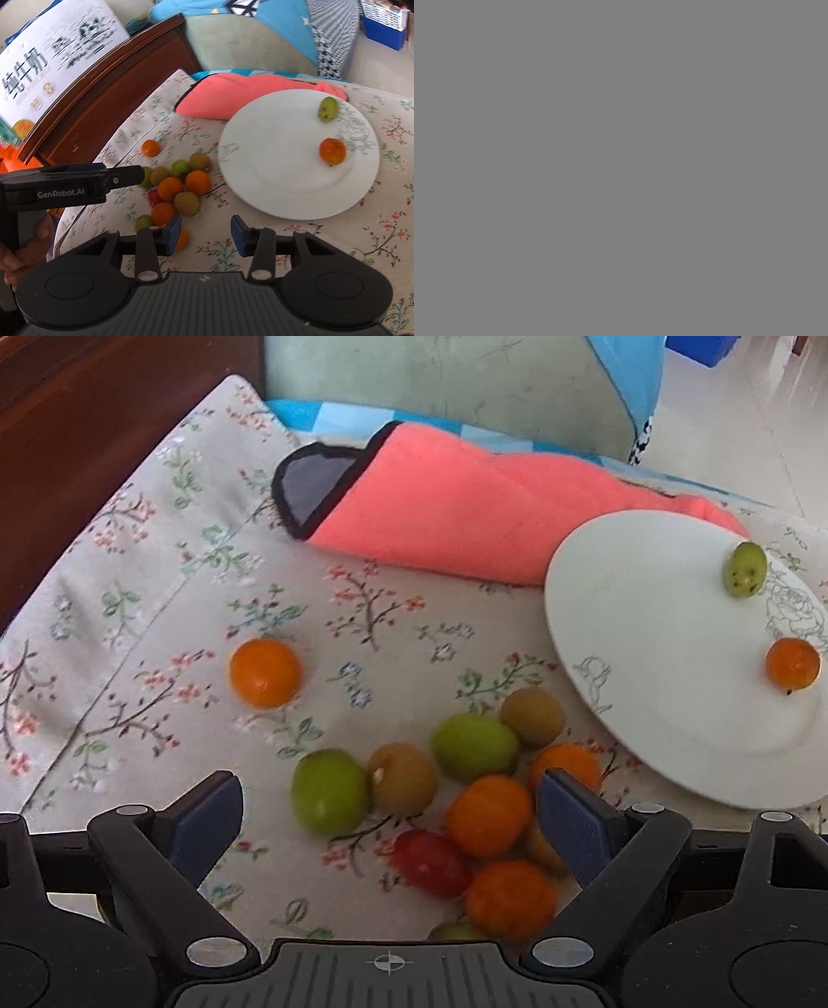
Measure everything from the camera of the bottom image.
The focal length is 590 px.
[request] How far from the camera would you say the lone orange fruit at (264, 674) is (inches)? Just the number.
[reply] 9.7
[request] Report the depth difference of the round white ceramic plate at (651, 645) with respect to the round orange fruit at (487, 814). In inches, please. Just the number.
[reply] 3.3
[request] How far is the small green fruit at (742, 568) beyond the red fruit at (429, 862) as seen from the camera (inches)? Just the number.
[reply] 4.1
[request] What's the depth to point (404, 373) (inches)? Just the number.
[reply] 16.9
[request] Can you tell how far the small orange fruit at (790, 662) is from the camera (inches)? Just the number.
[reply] 10.6
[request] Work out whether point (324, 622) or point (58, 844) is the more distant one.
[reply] point (324, 622)
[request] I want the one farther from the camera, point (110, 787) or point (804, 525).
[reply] point (804, 525)
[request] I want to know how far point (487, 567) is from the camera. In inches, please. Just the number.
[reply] 12.5
